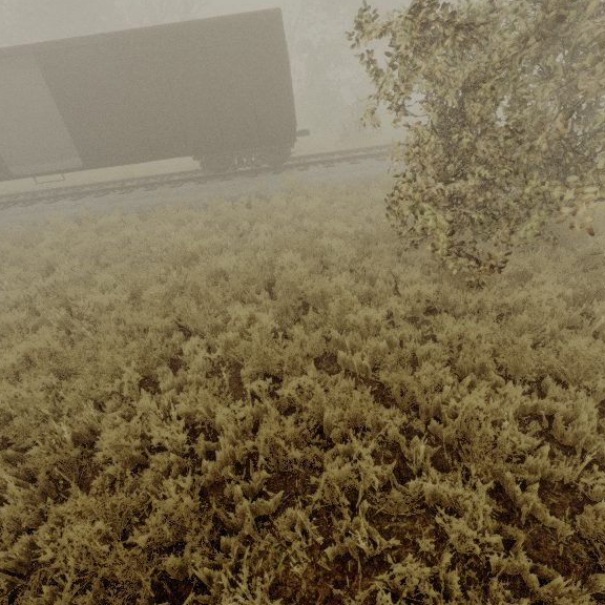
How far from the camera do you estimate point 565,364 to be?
4.33 meters

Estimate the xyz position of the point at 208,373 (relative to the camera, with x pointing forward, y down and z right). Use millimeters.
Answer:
(5223, 1099, -1451)

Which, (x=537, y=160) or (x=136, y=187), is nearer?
(x=537, y=160)

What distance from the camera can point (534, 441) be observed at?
350 centimetres

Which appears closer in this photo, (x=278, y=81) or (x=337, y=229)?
(x=337, y=229)

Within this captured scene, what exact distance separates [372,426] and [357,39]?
5712mm

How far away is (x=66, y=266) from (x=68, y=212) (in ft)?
18.5

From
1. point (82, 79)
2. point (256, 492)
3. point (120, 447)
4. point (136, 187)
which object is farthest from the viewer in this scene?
point (136, 187)

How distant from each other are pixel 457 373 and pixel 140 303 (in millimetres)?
6299

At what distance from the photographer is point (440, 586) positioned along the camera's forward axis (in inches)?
108

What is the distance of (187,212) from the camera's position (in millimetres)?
10992

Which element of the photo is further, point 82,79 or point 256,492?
point 82,79

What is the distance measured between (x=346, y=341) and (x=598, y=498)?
121 inches

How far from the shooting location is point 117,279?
25.8 feet

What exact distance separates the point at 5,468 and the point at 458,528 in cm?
499

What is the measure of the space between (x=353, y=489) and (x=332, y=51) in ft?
93.2

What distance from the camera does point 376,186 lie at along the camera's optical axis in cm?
1160

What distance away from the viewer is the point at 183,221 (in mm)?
11164

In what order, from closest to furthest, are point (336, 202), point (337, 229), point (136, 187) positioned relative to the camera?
1. point (337, 229)
2. point (336, 202)
3. point (136, 187)

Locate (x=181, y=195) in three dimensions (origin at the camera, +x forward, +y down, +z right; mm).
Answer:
(12991, -4078, -4625)

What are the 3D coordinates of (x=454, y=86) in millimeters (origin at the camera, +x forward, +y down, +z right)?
(4792, -3075, 2168)

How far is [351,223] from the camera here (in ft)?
29.3

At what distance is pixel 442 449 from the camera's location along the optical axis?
3754mm
